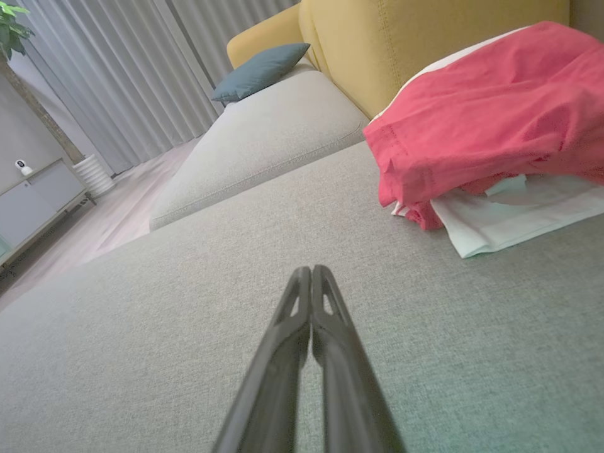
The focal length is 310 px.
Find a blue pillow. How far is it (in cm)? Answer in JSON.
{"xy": [270, 65], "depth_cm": 154.8}
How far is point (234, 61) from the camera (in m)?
2.59
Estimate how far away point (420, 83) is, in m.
0.24
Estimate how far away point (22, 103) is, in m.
2.83
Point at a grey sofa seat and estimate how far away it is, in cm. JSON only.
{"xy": [297, 121], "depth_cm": 71.3}
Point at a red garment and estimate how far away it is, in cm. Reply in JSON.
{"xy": [547, 104], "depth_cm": 16.4}
